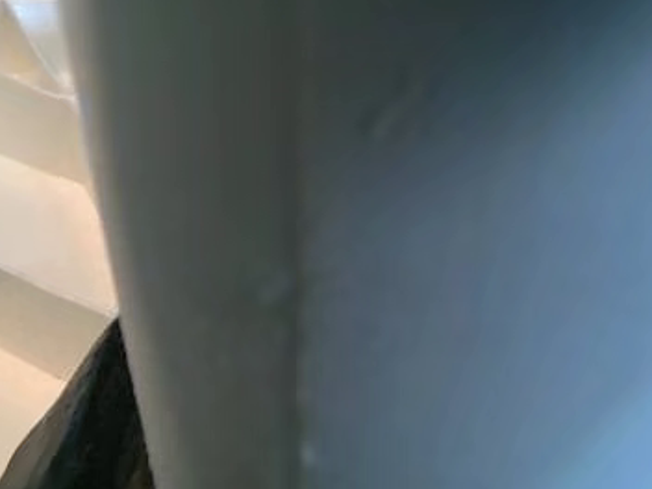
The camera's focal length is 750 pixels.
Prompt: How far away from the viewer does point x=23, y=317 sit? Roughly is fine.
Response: Roughly 7 inches.

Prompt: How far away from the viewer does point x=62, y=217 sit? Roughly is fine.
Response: Roughly 8 inches.

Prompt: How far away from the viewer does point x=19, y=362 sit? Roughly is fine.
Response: Roughly 6 inches.

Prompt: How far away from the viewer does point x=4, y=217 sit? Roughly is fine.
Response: Roughly 8 inches.

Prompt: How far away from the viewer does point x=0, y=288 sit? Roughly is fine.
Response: Roughly 7 inches.

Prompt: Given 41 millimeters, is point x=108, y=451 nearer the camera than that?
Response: no

